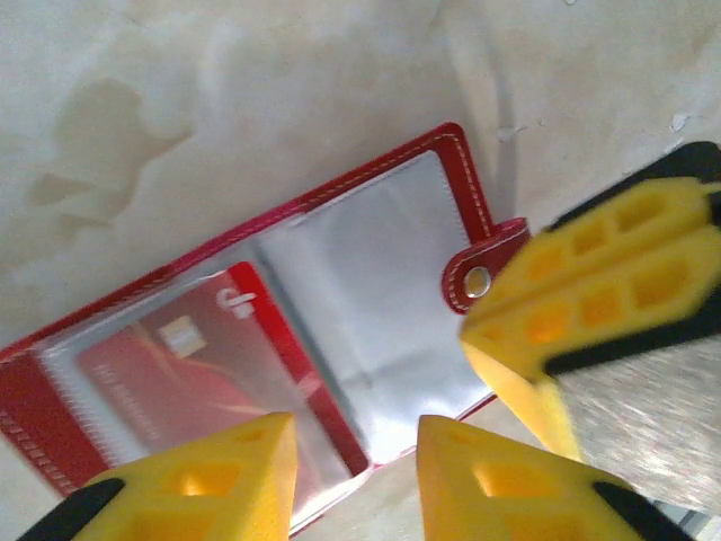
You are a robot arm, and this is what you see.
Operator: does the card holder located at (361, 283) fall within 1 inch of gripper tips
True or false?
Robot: false
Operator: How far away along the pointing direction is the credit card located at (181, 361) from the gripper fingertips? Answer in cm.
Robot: about 3 centimeters
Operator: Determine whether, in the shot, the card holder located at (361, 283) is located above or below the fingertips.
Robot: above
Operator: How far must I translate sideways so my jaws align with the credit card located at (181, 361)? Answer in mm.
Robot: left by 51 millimeters
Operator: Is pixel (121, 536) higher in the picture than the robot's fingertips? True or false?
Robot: false
